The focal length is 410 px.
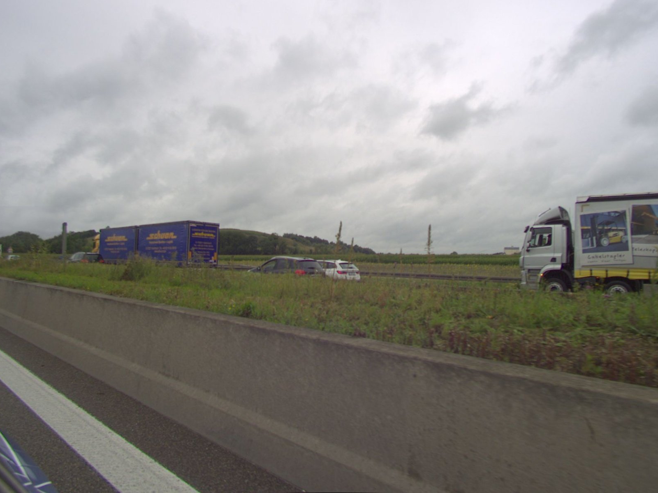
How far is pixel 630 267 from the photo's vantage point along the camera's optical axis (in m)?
14.3

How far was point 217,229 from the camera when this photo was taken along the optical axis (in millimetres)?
29628

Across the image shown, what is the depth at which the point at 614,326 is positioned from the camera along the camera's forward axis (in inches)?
117

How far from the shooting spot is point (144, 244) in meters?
33.5

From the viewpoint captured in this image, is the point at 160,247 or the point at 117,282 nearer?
the point at 117,282

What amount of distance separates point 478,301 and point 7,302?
882cm

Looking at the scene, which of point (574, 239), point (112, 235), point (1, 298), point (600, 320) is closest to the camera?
point (600, 320)

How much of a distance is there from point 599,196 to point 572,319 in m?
14.5

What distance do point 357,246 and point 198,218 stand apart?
2503 cm

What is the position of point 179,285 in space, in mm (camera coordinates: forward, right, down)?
(7103, -2582, 659)

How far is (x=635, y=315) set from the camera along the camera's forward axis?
323 cm

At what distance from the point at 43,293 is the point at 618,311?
25.6 ft

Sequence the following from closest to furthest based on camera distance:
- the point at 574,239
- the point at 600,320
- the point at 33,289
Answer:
the point at 600,320 < the point at 33,289 < the point at 574,239

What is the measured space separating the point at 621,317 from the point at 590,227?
47.2 feet

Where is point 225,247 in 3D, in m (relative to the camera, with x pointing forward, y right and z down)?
(30.23, -7.57, 0.06)

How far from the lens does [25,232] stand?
71831mm

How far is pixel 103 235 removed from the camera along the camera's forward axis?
128 feet

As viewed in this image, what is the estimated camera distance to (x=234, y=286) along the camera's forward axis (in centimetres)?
610

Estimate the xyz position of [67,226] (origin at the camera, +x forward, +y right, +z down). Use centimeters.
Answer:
(7602, -4807, -362)

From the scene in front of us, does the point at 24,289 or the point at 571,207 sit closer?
the point at 24,289

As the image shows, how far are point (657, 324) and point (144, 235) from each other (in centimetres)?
3586

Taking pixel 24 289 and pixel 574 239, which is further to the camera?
pixel 574 239

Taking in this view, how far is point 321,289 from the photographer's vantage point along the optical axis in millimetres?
5597
